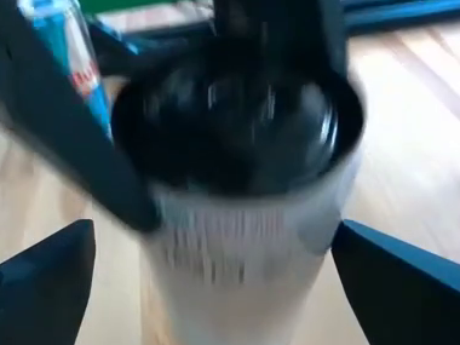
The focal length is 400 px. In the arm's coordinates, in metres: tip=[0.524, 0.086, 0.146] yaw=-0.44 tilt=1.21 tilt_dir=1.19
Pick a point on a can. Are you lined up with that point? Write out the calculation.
Can: pixel (47, 3)
Where the gripper would land if lowered vertically: (224, 242)
Offset right in the image ≈ -0.117 m
Offset up in the image ≈ 0.236 m
Image right, in the arm's axes = (cos(yaw), sin(yaw)) = (cos(-0.44), sin(-0.44)) = (0.905, -0.426)
Image up, in the arm's axes = (-sin(yaw), cos(yaw)) = (0.426, 0.905)
Move = offset right × image right + offset up × image up = -0.117 × (0.905, -0.426) + 0.236 × (0.426, 0.905) = (-0.005, 0.263) m
Goal = tip + move = (0.524, 0.086) + (-0.005, 0.263) = (0.519, 0.349) m
Distance to move = √((-0.005)² + 0.263²) = 0.263 m
Lined up (within 0.02 m)? 0.263 ≥ 0.02, so no
